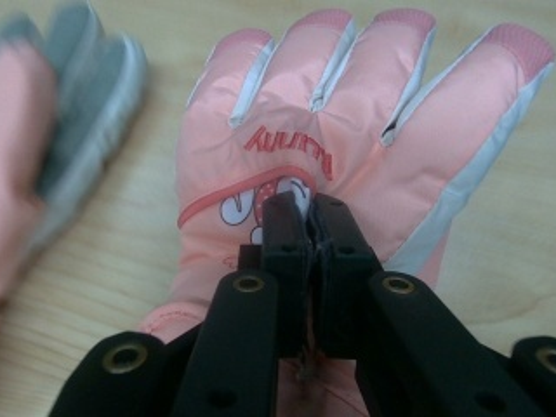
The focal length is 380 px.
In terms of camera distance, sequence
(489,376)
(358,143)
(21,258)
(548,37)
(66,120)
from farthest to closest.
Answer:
1. (548,37)
2. (66,120)
3. (21,258)
4. (358,143)
5. (489,376)

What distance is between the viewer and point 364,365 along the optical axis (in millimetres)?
76

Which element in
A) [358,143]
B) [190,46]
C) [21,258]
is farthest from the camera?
[190,46]

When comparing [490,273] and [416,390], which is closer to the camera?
[416,390]

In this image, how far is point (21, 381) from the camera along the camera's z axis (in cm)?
14.8

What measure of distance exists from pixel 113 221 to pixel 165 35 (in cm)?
12.2

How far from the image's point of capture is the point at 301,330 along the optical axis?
0.270 ft

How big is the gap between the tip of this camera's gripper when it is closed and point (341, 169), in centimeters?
2.9

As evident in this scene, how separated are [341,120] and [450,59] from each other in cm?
15.3

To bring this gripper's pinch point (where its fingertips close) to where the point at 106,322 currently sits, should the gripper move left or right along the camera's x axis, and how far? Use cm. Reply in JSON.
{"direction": "left", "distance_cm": 7.8}

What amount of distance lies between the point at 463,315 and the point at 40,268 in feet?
0.63

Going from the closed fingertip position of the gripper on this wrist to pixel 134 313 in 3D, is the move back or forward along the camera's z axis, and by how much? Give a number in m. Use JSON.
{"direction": "forward", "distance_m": 0.049}

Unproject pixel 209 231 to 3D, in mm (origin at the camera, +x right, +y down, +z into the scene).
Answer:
(-22, 8, 121)

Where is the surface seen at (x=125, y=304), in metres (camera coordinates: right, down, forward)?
(-0.067, 0.042, 0.163)

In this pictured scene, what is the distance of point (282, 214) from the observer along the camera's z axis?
9.6 cm

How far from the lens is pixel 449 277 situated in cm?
17.9

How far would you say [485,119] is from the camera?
0.11 metres

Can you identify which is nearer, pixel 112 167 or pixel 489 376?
pixel 489 376

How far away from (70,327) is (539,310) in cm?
20.9

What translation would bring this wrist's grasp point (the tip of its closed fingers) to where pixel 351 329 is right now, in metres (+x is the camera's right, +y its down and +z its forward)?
(0.011, 0.017, -0.032)

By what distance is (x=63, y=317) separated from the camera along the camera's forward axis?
159 millimetres

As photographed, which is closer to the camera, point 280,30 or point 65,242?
point 65,242

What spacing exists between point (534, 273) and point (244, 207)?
150 mm

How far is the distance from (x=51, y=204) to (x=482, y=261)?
0.647 feet

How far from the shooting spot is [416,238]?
0.373 ft

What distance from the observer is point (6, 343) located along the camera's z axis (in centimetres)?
15.3

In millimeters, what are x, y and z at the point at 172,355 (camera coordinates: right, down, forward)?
(-17, 24, 60)
